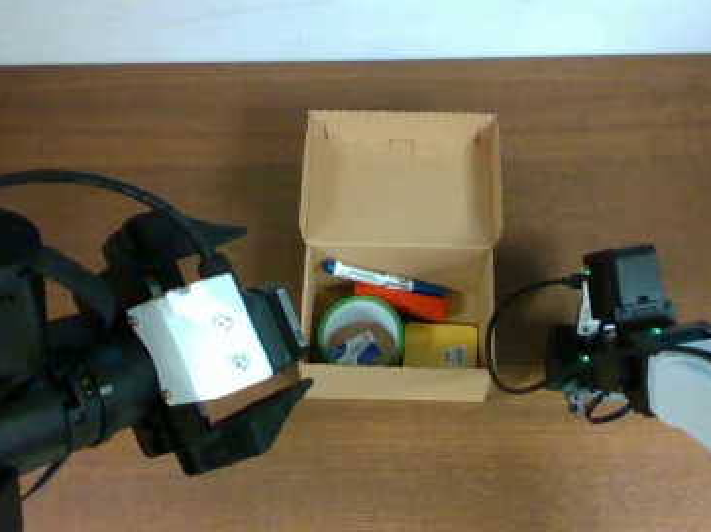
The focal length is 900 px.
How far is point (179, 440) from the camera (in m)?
0.469
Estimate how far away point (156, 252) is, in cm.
46.1
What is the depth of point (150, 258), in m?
0.458
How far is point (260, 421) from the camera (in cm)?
47.8
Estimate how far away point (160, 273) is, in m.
0.459
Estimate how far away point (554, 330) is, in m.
0.854
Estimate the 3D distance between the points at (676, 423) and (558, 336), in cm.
22.4
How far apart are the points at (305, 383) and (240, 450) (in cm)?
6.6
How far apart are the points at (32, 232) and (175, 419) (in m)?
0.130
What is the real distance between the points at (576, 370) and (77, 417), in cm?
54.2
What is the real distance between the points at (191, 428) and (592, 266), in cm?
43.1
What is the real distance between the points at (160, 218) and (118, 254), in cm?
3.8
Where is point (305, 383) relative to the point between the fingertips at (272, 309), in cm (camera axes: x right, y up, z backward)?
2.1, -4.4, 1.1
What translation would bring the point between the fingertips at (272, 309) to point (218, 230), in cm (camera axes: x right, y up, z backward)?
-2.7, 4.4, 3.0
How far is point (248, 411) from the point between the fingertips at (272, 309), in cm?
6.3
